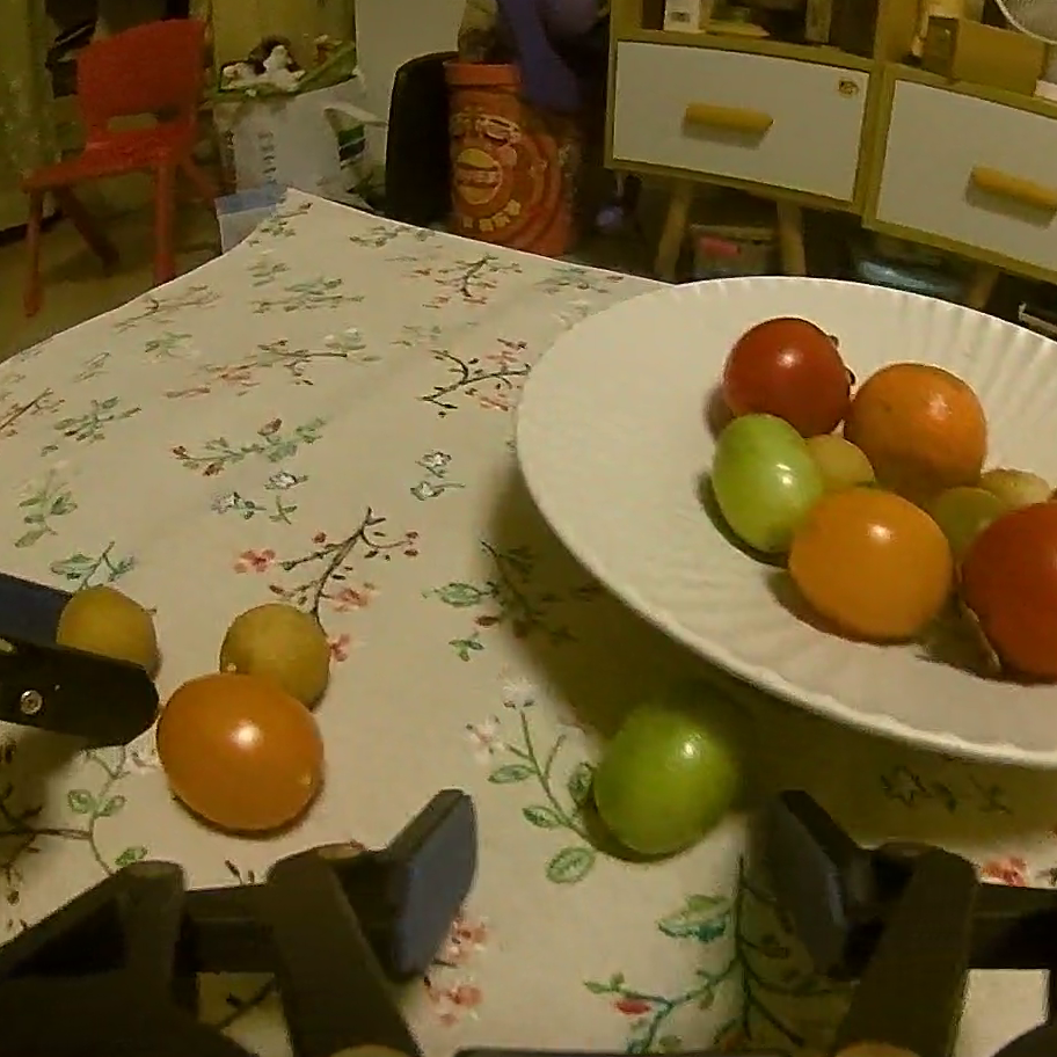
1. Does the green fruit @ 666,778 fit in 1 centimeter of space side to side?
No
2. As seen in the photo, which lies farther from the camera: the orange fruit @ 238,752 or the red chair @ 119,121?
The red chair
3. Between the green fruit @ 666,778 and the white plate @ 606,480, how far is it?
7.8 centimeters
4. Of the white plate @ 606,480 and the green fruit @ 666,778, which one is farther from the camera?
The white plate
